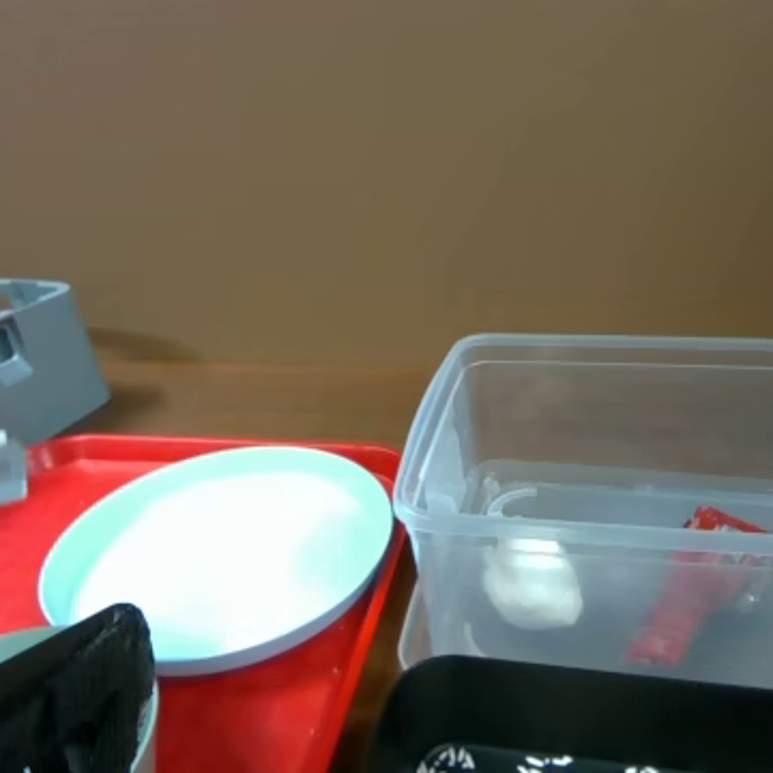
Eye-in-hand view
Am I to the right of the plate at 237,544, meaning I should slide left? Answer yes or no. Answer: Yes.
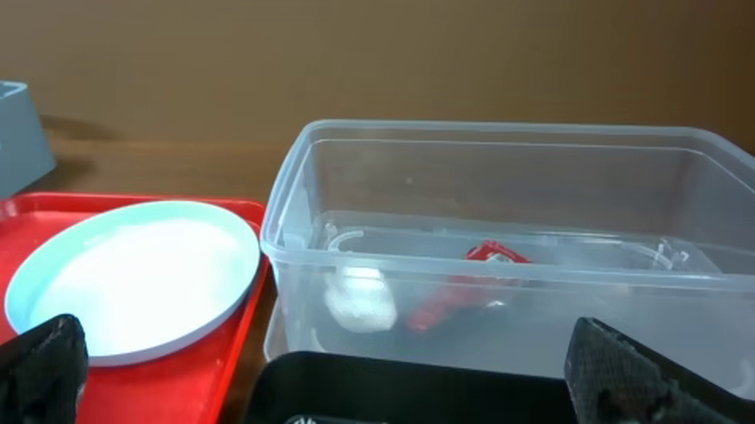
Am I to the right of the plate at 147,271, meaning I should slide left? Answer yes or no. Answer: Yes.
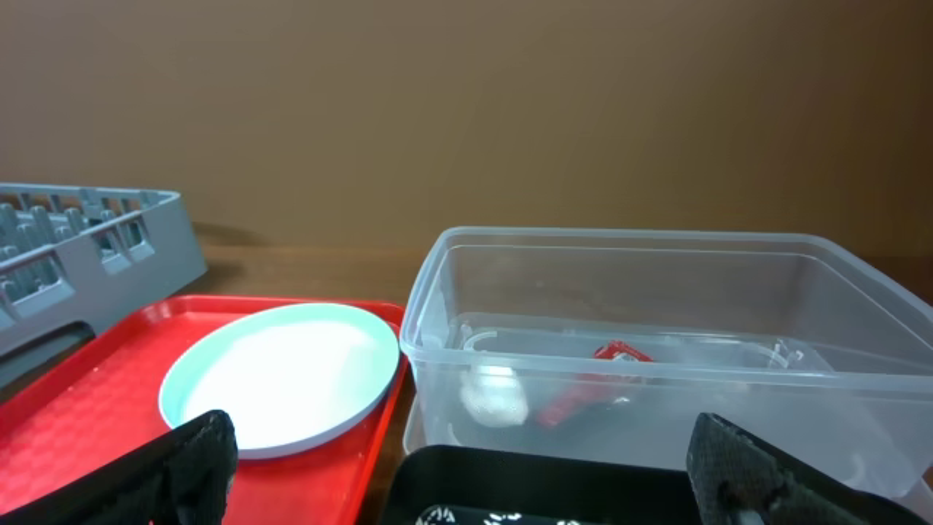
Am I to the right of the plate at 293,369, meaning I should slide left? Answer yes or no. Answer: Yes.
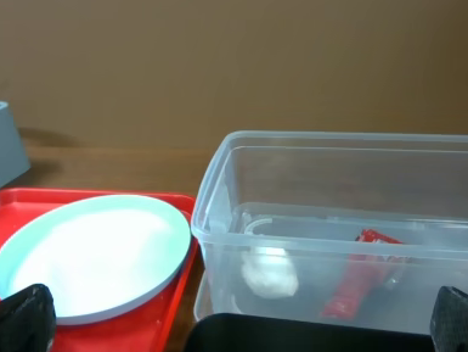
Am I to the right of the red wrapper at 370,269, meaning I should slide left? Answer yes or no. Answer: No.
